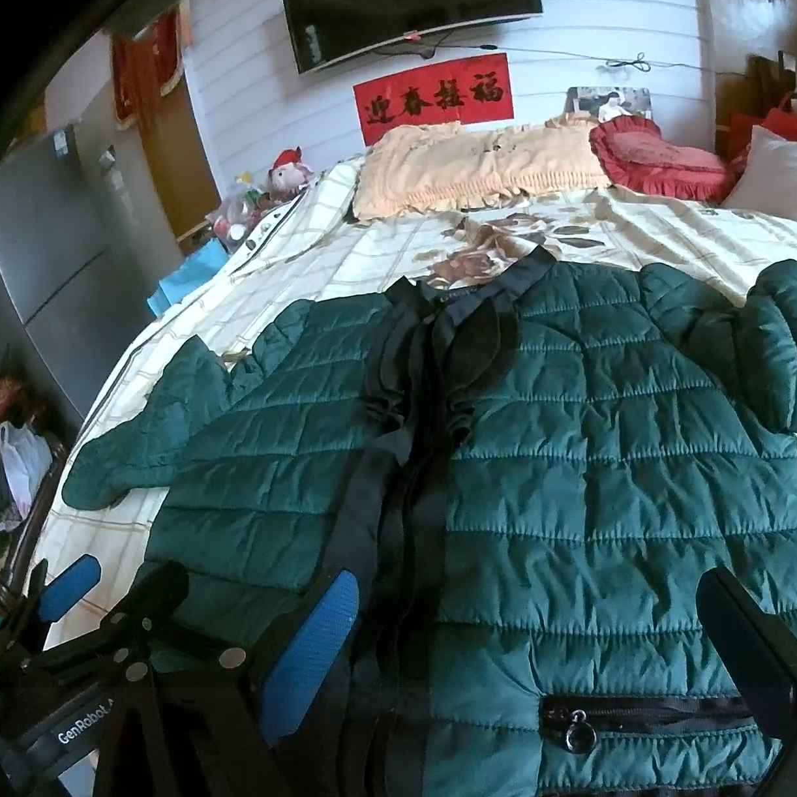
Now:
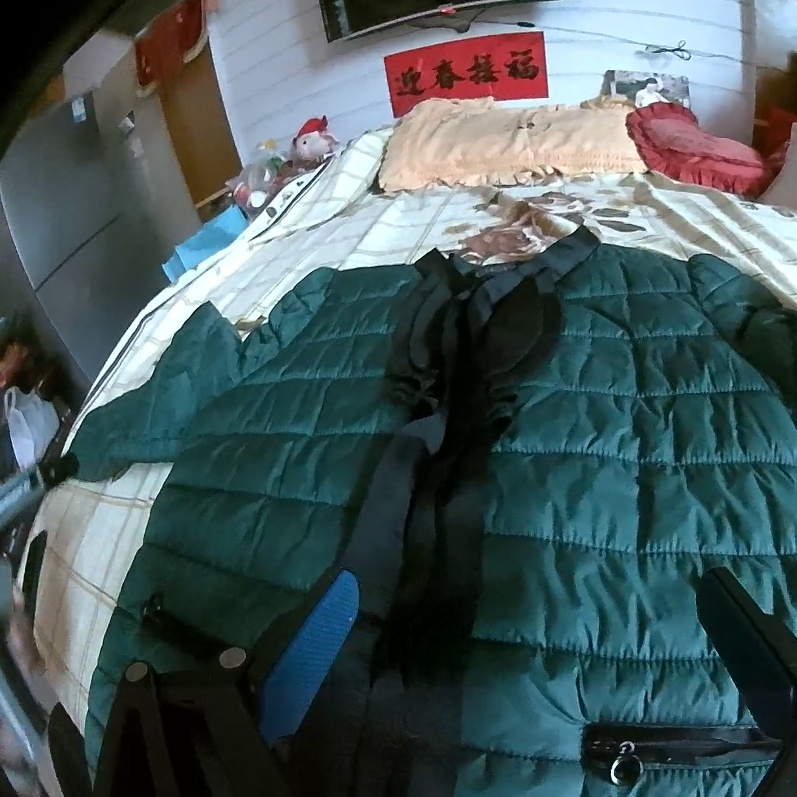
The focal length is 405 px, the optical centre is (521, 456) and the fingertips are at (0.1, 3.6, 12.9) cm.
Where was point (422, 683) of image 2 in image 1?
[394, 661]
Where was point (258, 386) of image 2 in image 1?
[245, 412]
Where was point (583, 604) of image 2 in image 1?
[533, 587]
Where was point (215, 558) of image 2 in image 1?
[212, 568]
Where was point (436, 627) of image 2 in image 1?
[407, 613]
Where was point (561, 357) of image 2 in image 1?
[517, 371]
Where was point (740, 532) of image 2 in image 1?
[684, 517]
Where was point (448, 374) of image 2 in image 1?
[414, 393]
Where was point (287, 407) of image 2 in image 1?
[272, 430]
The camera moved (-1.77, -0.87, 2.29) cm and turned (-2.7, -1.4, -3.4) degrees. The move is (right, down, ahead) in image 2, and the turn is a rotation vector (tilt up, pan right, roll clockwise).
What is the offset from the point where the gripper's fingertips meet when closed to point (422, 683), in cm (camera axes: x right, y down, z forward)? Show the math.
Same point in image 1: (394, 661)
Lens distortion: large, but it has little effect on this depth
Without the rotation = (394, 661) rotated by (2.7, 1.4, 3.4) degrees = (396, 629)
Shift in y = 629 − 683 = -54 px
Pixels from centre = 629 − 456 = 173 px
Depth = (focal length × move down − pixels from centre × move ahead) / shift = (405 × (-0.87) − 173 × 2.29) / (-54) = (-352.35 − 396.17) / (-54) = -748.52 / (-54) = 13.9 cm
Right of the camera ≈ -3.9 cm
Down from the camera ≈ 9.0 cm
Offset = (right, down, depth) − fingertips = (-3.9, 9.0, 13.9) − (0.1, 3.6, 12.9) = (-4.0, 5.4, 1.0) cm
Between the fingers? no
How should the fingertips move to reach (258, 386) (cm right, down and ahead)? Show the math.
Same point in image 1: (245, 412)
Lens distortion: too large to triangulate
Depth by eye ≈ 25.6 cm
Right of the camera ≈ -19.9 cm
Down from the camera ≈ -5.3 cm
Offset = (right, down, depth) − fingertips = (-19.9, -5.3, 25.6) − (0.1, 3.6, 12.9) = (-20.0, -8.9, 12.7) cm
Between the fingers? no
